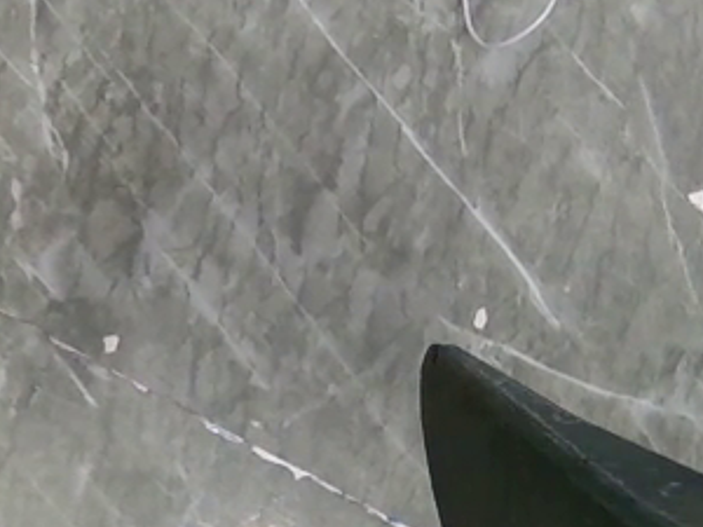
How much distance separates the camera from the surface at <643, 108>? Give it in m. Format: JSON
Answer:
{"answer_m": 0.395}
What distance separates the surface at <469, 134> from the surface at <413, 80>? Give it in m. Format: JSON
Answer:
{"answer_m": 0.031}
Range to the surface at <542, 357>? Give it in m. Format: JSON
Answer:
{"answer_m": 0.376}
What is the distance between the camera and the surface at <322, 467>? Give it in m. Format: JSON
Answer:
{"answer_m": 0.347}
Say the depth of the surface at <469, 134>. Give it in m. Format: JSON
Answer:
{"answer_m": 0.372}
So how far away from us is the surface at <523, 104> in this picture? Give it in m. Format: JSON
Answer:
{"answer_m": 0.379}
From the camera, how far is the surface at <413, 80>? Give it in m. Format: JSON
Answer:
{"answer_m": 0.366}
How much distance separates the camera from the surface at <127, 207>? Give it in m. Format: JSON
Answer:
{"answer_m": 0.330}
